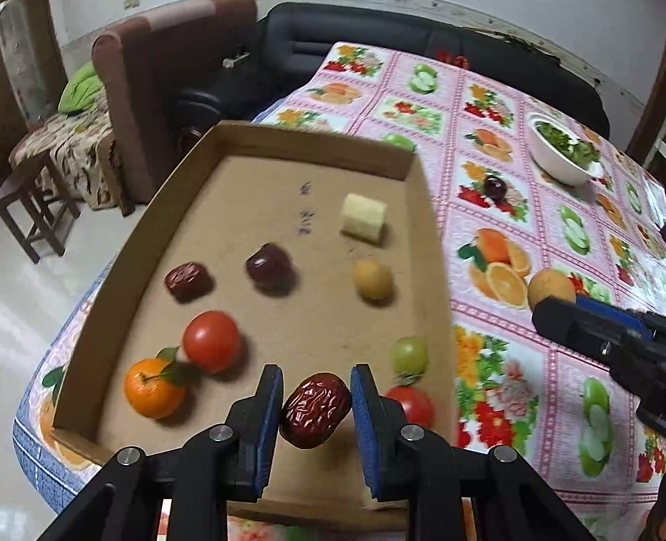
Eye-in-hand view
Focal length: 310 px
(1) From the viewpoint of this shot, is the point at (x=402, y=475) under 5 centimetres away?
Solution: No
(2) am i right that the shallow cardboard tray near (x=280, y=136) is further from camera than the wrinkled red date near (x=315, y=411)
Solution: Yes
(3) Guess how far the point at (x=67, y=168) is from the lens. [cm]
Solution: Maybe 116.4 centimetres.
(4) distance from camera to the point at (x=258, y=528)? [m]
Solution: The depth is 0.116 metres.
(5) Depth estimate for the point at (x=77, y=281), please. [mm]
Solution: 1086 millimetres, roughly.
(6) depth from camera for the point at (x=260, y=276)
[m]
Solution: Around 0.191 metres.
